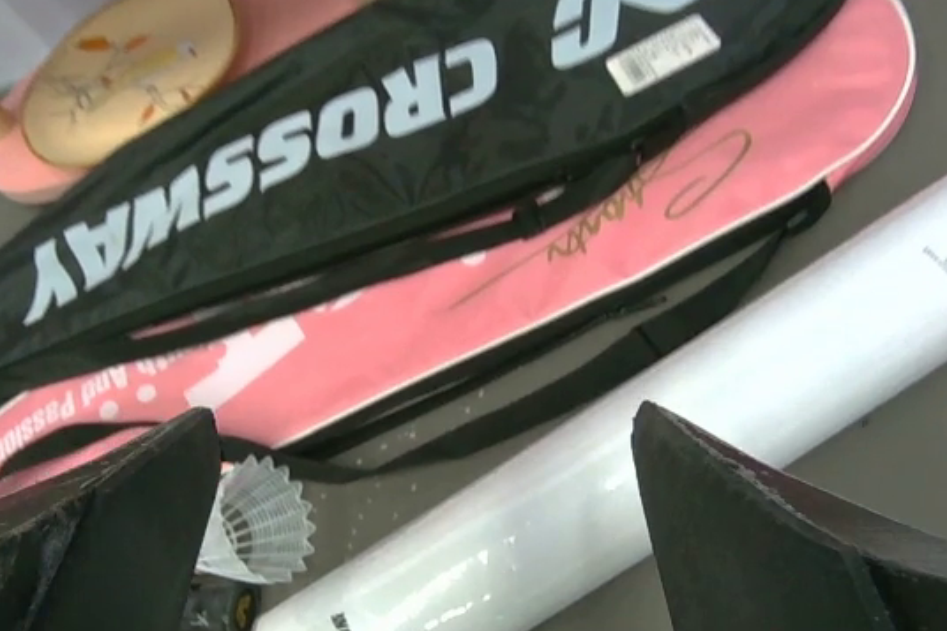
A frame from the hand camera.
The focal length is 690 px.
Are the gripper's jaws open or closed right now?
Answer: The gripper is open.
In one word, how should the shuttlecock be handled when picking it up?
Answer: Gently
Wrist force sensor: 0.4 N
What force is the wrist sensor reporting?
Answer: The wrist sensor reports a force of 0.4 N.
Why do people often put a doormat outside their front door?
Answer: To wipe dirt off shoes
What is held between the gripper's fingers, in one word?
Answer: Nothing
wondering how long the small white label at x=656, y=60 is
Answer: 6.4 cm end to end.
